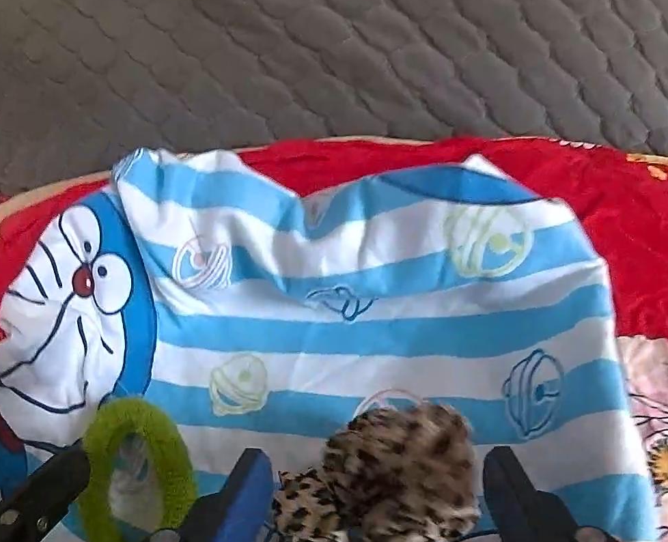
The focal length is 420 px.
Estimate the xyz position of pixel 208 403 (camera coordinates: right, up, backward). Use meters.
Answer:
(-0.066, -0.066, -0.202)

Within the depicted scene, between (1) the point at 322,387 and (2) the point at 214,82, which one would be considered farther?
(2) the point at 214,82

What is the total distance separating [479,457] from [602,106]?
409 mm

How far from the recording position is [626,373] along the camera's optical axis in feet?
0.558

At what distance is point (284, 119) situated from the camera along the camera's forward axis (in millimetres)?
438

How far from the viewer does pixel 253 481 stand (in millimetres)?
95

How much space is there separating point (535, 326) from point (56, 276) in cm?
25.2

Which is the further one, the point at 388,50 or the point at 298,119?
the point at 298,119

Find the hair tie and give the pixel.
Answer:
(138, 476)

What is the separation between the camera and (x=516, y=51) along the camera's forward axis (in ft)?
1.173

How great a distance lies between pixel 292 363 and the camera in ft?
0.687

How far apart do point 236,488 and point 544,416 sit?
120 mm

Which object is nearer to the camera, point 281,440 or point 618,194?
point 281,440

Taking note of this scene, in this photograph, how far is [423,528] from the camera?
0.111 m

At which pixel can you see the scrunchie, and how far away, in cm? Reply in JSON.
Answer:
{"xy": [384, 539], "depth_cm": 11.0}

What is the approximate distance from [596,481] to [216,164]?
23.0 cm

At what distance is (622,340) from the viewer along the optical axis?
18.4cm

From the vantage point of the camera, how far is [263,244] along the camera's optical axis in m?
0.212

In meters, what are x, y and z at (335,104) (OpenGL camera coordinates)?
(-0.003, 0.178, -0.420)
